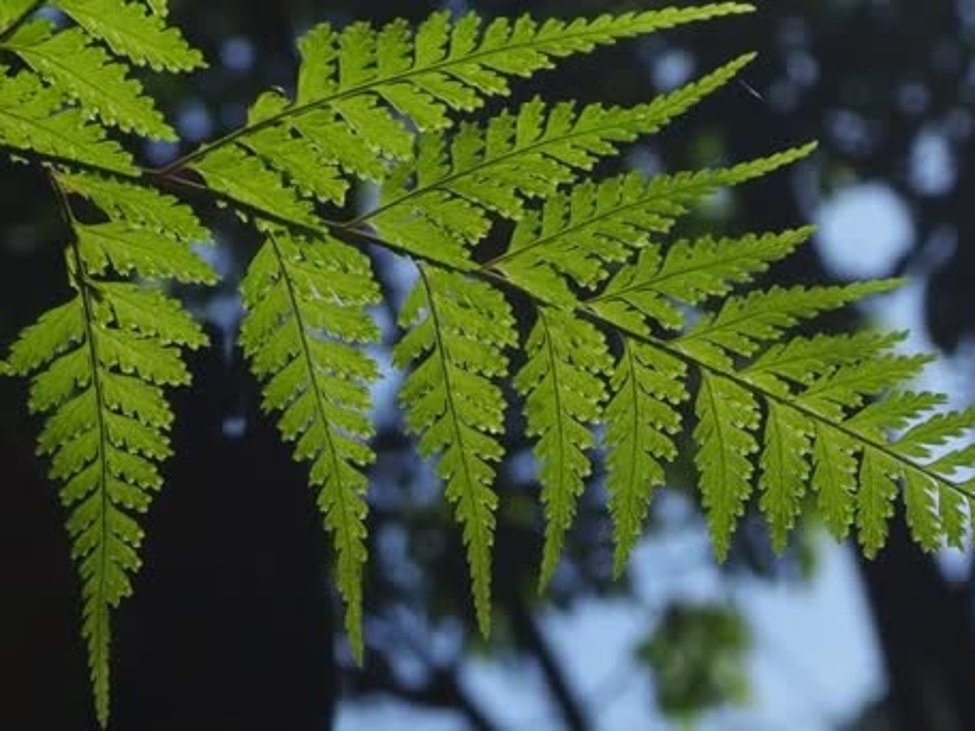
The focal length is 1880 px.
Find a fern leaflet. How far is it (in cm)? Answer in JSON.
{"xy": [321, 381], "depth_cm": 46.5}
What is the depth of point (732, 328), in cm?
46.9
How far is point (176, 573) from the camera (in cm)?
54.8
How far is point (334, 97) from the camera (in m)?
0.45
